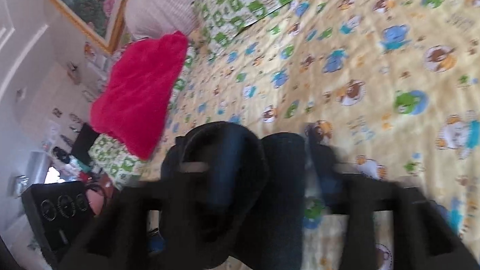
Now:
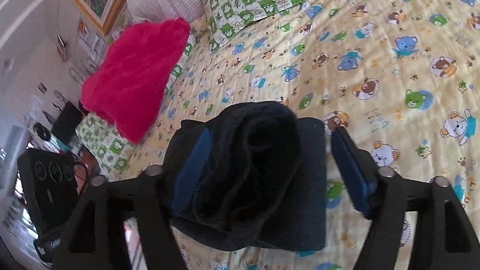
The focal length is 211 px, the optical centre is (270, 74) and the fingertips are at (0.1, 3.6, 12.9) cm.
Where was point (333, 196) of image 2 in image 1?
[314, 216]
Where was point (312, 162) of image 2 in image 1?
[287, 179]
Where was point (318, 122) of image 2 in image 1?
[294, 136]
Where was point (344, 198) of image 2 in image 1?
[324, 219]
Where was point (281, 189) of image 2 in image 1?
[246, 206]
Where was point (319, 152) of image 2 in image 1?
[294, 169]
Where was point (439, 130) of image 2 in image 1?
[435, 140]
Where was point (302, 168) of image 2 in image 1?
[273, 185]
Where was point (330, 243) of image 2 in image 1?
[309, 266]
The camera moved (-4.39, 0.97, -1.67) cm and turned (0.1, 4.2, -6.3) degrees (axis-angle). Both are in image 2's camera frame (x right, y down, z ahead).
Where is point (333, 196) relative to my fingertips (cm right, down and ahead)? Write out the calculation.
Same point in image 1: (314, 216)
Lens distortion: too large to triangulate
Depth by eye ≈ 15.6 cm
Right of the camera ≈ 5.6 cm
Down from the camera ≈ 10.7 cm
Offset = (right, down, depth) − fingertips = (5.6, 10.7, 15.6) − (0.1, 3.6, 12.9) = (5.5, 7.1, 2.7) cm
Between the fingers? no
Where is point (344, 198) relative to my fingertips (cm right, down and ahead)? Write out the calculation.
Same point in image 1: (324, 219)
Lens distortion: too large to triangulate
Depth by eye ≈ 14.9 cm
Right of the camera ≈ 6.4 cm
Down from the camera ≈ 10.6 cm
Offset = (right, down, depth) − fingertips = (6.4, 10.6, 14.9) − (0.1, 3.6, 12.9) = (6.3, 7.0, 2.0) cm
Between the fingers? no
